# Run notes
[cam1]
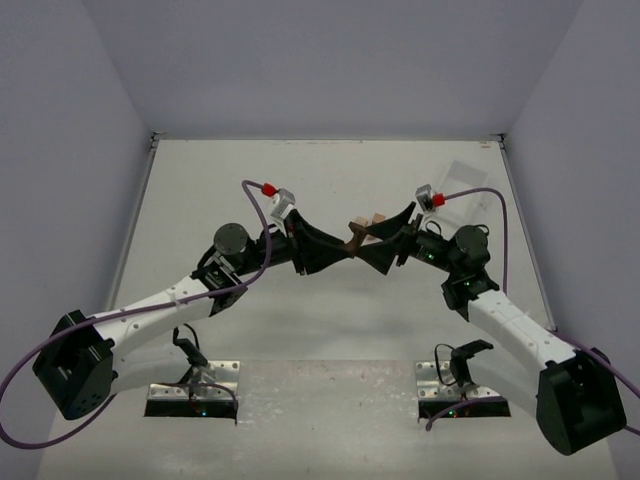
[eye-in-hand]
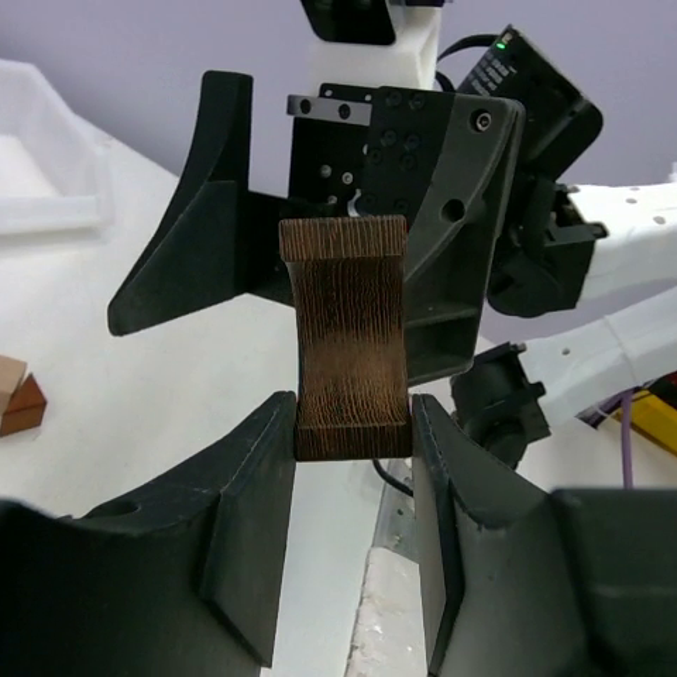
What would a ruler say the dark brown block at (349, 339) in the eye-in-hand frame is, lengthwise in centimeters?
6.3cm
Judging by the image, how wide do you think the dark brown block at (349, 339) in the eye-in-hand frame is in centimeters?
2.8cm
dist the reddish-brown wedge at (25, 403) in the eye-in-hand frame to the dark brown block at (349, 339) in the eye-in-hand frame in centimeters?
32.6cm
